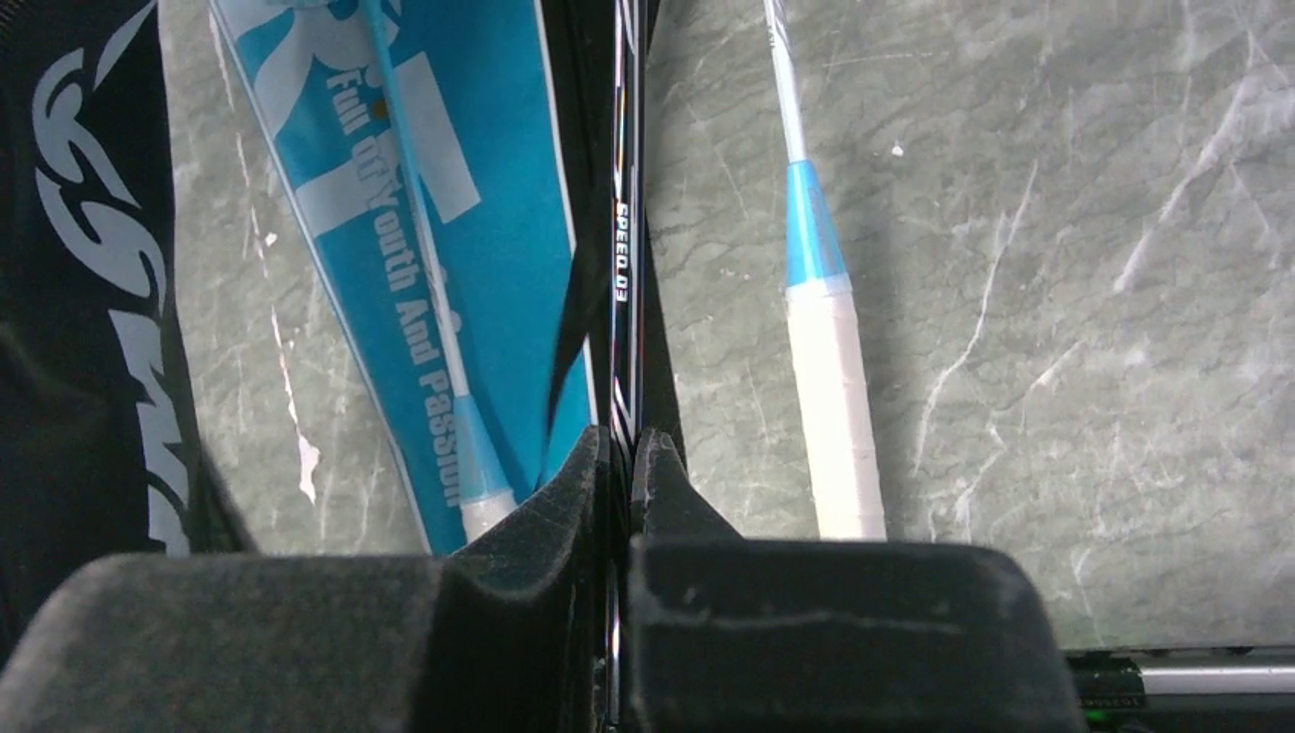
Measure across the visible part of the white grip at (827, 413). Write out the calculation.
Actual size: about 2.6 cm
Edge pixels: (802, 417), (867, 408)
Size in pixels = sqrt((867 - 802)^2 + (417 - 408)^2) = 66 px
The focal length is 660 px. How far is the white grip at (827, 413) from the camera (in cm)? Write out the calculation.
Distance from the camera = focal length * actual size / size in pixels = 660 * 2.6 / 66 = 26.0 cm
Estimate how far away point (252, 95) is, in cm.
34.0
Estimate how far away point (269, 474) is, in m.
0.385
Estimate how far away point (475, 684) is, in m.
0.041
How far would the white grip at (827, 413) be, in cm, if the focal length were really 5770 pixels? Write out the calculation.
Distance from the camera = focal length * actual size / size in pixels = 5770 * 2.6 / 66 = 227.3 cm
